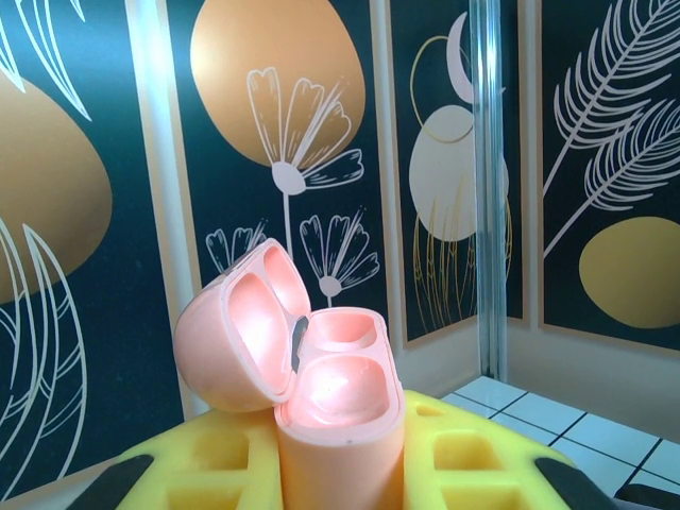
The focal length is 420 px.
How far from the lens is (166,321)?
49.3cm

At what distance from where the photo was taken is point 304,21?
1.874 ft

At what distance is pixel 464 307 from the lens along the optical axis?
2.767 feet

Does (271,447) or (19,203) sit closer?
(271,447)

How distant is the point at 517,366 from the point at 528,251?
0.240 m

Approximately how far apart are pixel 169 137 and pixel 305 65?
0.720 ft

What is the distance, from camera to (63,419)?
1.432 ft

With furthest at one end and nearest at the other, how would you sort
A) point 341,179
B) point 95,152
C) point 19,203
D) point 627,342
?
point 627,342 → point 341,179 → point 95,152 → point 19,203

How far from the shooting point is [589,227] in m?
0.709

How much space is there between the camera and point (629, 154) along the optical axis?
2.117 ft

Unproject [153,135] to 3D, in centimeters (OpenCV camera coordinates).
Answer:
(-20.7, -13.7, 46.8)

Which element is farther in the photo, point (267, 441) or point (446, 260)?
point (446, 260)

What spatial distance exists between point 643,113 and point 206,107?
2.061 feet

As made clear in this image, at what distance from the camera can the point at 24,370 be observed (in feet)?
1.358

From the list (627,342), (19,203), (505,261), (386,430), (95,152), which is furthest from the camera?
(505,261)

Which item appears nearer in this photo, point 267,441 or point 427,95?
point 267,441

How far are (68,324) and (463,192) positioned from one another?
67.5 cm

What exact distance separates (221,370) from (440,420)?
0.039 m

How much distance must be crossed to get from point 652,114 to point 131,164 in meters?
0.718

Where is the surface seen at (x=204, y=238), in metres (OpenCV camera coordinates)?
(-0.163, -0.023, 0.513)

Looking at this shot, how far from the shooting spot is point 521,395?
0.748 m

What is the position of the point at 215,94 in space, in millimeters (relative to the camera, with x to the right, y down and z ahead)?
(-148, -197, 506)

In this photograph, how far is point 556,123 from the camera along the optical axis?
28.50 inches
